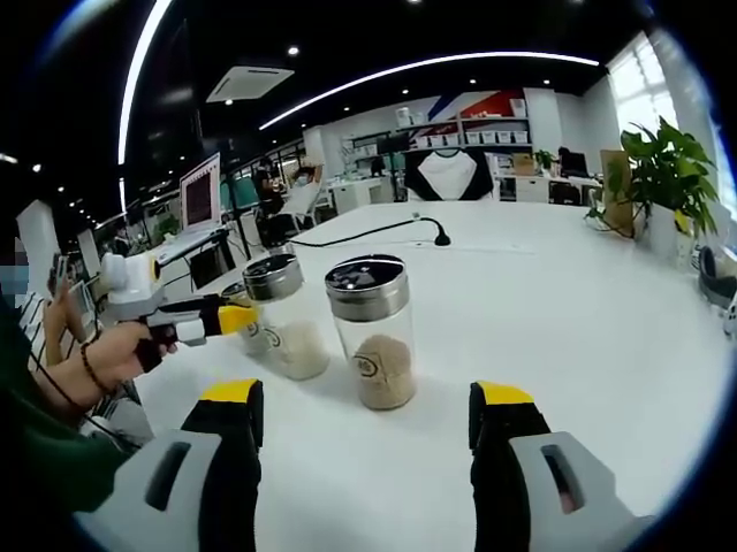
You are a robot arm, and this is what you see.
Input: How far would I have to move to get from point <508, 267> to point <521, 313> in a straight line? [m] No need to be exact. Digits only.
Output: 0.14
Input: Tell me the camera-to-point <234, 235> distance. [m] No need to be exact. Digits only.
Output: 1.92
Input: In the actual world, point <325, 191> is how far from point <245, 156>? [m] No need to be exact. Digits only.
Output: 1.83
